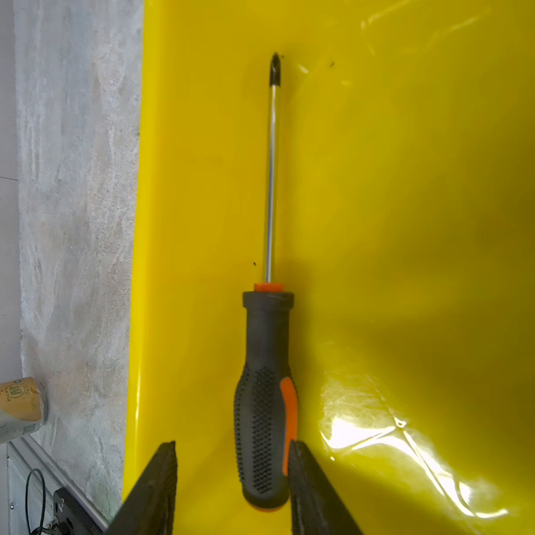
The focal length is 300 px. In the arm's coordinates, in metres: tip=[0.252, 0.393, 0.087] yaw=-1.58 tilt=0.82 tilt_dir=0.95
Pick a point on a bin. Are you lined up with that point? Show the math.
Bin: at (467, 208)
Spot straight below the gripper: (302, 404)
Error right in the picture ≈ 0.052 m
Error up in the picture ≈ 0.072 m
Picture right, in the arm's axes = (cos(yaw), sin(yaw)) = (cos(-1.58), sin(-1.58)) = (-0.009, -1.000)
Picture up, in the arm's axes = (-sin(yaw), cos(yaw)) = (1.000, -0.009)
Move = error right × picture right + error up × picture up = 0.052 × (-0.009, -1.000) + 0.072 × (1.000, -0.009) = (0.072, -0.053) m
Target = tip + move = (0.252, 0.393) + (0.072, -0.053) = (0.324, 0.340) m
Length of the move = √(0.072² + (-0.053)²) = 0.089 m
Lined up (within 0.02 m)? 0.089 ≥ 0.02, so no
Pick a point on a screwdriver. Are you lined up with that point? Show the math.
Screwdriver: at (266, 370)
Spot straight below the gripper: (302, 404)
Error right in the picture ≈ -0.011 m
Error up in the picture ≈ 0.013 m
Picture right, in the arm's axes = (cos(yaw), sin(yaw)) = (cos(-1.58), sin(-1.58)) = (-0.009, -1.000)
Picture up, in the arm's axes = (-sin(yaw), cos(yaw)) = (1.000, -0.009)
Move = error right × picture right + error up × picture up = -0.011 × (-0.009, -1.000) + 0.013 × (1.000, -0.009) = (0.013, 0.011) m
Target = tip + move = (0.252, 0.393) + (0.013, 0.011) = (0.265, 0.404) m
Length of the move = √(0.013² + 0.011²) = 0.017 m
Lined up (within 0.02 m)? 0.017 < 0.02, so yes
